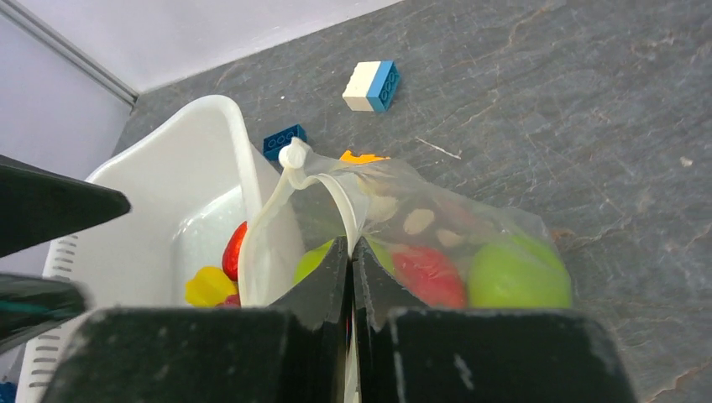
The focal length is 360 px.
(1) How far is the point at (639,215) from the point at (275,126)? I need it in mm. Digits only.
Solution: 489
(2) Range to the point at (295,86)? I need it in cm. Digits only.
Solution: 62.0
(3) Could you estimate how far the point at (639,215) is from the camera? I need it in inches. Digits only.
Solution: 12.5
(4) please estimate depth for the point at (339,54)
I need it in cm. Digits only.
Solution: 60.9
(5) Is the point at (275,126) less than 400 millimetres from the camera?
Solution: nope
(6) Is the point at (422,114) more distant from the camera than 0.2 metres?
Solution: yep
